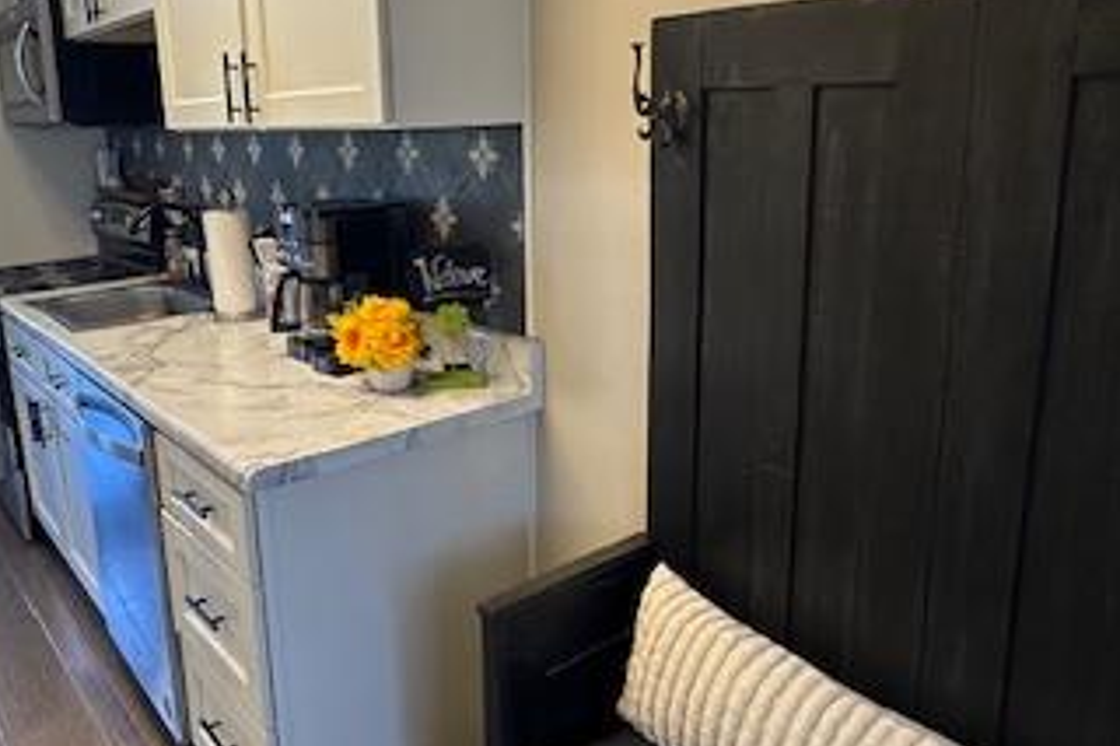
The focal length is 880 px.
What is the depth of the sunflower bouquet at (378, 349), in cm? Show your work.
Edge pixels: (378, 294), (378, 392)
Physical span ≈ 19.9 cm
Apparent span = 392 − 294 = 98 px
Distance = focal length × physical span / apparent span = 880 × 19.9 / 98 = 178.7 cm
